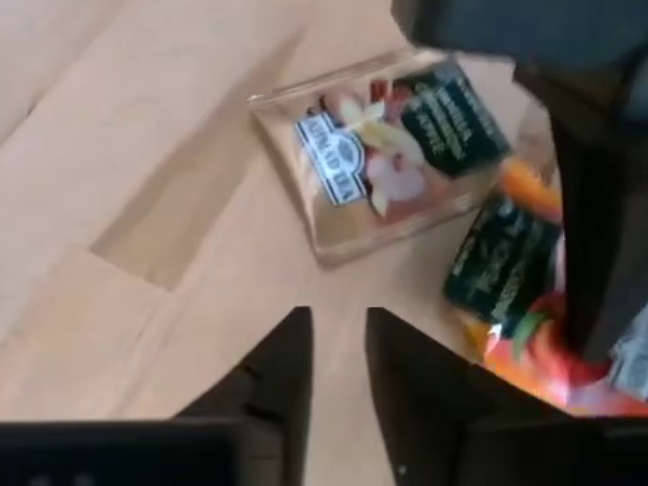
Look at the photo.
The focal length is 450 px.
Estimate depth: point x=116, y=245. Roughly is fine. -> Around 0.14m.
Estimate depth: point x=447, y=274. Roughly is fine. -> Around 0.14m.
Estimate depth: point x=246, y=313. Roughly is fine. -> Around 0.13m.
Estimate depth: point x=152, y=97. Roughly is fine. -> Around 0.16m.
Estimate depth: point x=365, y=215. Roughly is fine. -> Around 0.14m.
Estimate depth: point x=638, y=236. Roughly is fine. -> Around 0.10m.
